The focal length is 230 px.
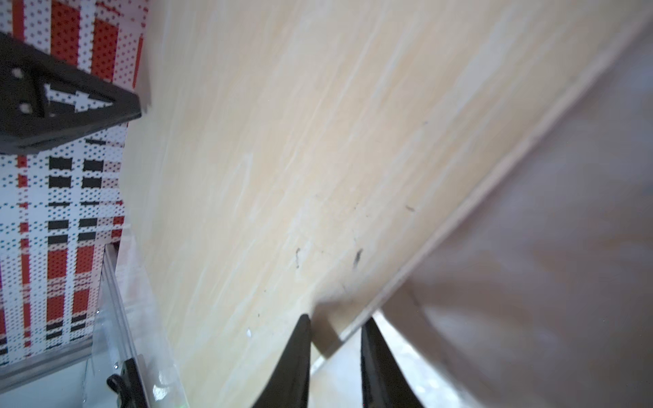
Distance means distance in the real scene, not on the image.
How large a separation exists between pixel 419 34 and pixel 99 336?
2.419ft

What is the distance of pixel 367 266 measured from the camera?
0.084 meters

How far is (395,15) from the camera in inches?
2.70

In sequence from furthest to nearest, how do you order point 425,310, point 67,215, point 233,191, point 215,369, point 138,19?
point 67,215 → point 138,19 → point 215,369 → point 233,191 → point 425,310

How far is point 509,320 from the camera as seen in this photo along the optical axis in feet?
0.257

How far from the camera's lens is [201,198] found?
15.6cm

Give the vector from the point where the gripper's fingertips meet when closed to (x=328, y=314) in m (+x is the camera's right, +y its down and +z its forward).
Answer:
(-0.001, -0.006, 0.002)

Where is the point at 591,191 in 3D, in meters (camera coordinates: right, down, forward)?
(0.075, -0.002, 0.065)

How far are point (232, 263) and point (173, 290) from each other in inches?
3.97

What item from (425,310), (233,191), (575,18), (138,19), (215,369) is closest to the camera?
(575,18)

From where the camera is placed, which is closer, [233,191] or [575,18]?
[575,18]

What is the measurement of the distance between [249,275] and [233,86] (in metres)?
0.098

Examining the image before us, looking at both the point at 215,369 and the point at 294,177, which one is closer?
the point at 294,177

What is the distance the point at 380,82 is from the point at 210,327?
17.0 centimetres

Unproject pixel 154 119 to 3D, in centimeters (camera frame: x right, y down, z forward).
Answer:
(-16.0, -7.0, 20.9)

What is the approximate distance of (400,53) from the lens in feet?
0.223

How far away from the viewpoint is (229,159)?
13.3 centimetres

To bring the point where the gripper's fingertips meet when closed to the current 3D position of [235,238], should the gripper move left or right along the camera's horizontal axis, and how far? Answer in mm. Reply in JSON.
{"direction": "left", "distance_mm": 54}

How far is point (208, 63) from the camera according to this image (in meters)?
0.143

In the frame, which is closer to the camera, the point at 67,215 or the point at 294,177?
the point at 294,177

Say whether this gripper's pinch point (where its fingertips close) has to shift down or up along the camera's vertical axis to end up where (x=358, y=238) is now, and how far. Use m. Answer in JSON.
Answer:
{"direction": "up", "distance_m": 0.038}

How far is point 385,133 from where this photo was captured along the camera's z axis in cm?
7.2

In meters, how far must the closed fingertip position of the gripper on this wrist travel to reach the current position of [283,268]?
0.033

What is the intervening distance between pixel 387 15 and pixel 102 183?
20.22 inches

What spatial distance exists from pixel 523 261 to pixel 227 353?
160 millimetres

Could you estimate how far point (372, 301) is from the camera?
86 millimetres

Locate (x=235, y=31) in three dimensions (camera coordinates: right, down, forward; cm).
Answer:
(-5.1, -8.6, 12.4)
